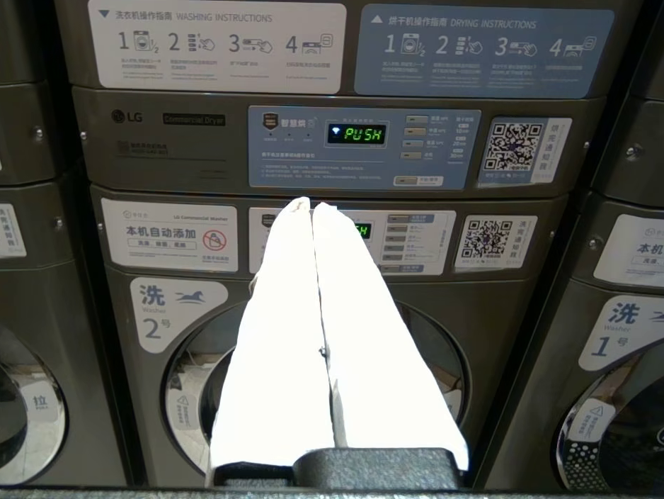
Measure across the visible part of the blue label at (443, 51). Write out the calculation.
True size ≈ 27.8 cm
Edges: (358, 49), (600, 55)
Size in pixels = sqrt((600 - 358)^2 + (55 - 49)^2) = 242 px
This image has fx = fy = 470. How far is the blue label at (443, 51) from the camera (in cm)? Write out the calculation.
Depth = focal length * true size / size in pixels = 470 * 27.8 / 242 = 54.0 cm
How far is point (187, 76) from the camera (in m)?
0.53
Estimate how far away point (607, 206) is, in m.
0.62
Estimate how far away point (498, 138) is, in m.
0.57
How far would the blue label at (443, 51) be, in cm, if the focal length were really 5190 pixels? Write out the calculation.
Depth = focal length * true size / size in pixels = 5190 * 27.8 / 242 = 596.2 cm
